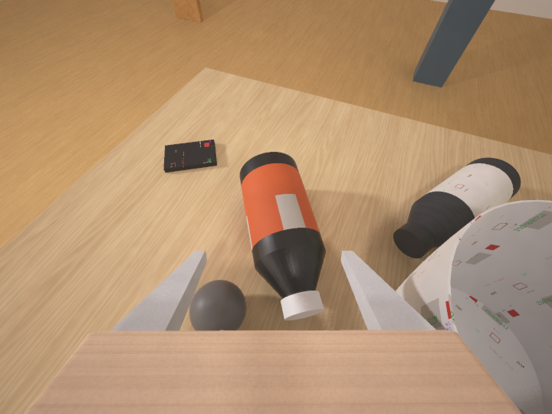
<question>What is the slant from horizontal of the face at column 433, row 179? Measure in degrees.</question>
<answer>~0 deg</answer>
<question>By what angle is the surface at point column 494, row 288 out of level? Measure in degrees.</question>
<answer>~83 deg</answer>
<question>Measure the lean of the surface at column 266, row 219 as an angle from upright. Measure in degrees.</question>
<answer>~60 deg</answer>
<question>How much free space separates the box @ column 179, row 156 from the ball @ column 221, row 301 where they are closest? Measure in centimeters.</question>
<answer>~14.9cm</answer>
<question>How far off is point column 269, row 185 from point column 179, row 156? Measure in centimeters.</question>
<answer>~14.9cm</answer>
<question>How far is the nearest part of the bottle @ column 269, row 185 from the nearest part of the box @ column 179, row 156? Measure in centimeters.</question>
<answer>~5.8cm</answer>
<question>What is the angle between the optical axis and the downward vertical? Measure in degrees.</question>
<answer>~33 deg</answer>
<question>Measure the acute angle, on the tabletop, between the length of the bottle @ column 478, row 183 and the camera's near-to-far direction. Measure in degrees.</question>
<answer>~54 deg</answer>
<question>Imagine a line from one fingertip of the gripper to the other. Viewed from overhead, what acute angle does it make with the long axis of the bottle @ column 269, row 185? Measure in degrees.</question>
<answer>~78 deg</answer>
